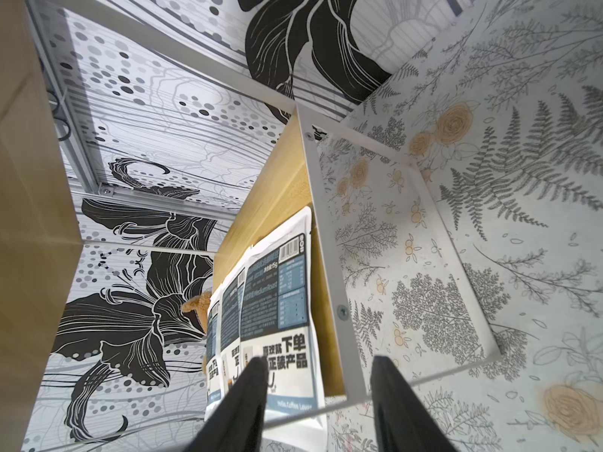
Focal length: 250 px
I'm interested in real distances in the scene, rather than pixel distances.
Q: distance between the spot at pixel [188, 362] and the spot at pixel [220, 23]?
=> around 83.1 cm
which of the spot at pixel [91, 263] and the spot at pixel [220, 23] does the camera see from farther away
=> the spot at pixel [91, 263]
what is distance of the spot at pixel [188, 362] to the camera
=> around 80.9 cm
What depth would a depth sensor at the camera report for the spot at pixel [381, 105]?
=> around 36.0 cm
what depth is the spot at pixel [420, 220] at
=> around 27.8 cm
